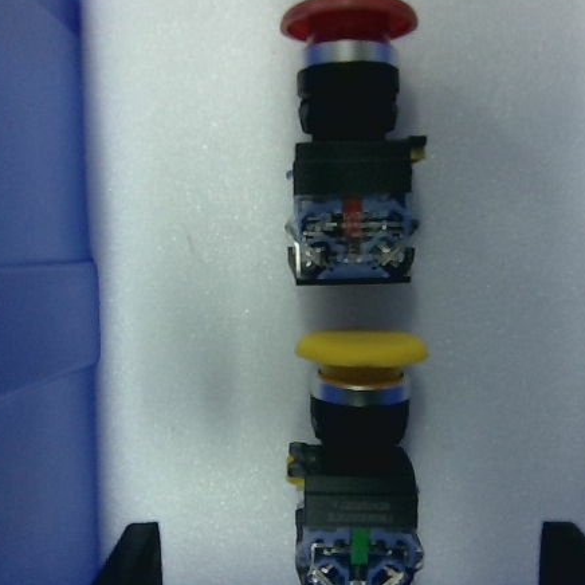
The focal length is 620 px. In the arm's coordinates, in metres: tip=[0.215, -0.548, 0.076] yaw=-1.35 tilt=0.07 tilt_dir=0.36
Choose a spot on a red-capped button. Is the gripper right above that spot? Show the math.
Red-capped button: pixel (338, 16)
Going straight down, the gripper lands at: (353, 514)
Gap right in the picture ≈ -0.002 m
Gap up in the picture ≈ 0.134 m
Picture right, in the arm's axes = (cos(yaw), sin(yaw)) = (cos(-1.35), sin(-1.35)) = (0.219, -0.976)
Picture up, in the arm's axes = (-sin(yaw), cos(yaw)) = (0.976, 0.219)
Move = gap right × picture right + gap up × picture up = -0.002 × (0.219, -0.976) + 0.134 × (0.976, 0.219) = (0.130, 0.031) m
New position = tip + move = (0.215, -0.548) + (0.130, 0.031) = (0.345, -0.517) m
Length of the move = √(0.130² + 0.031²) = 0.134 m
Lined up (within 0.02 m)? 0.134 ≥ 0.02, so no
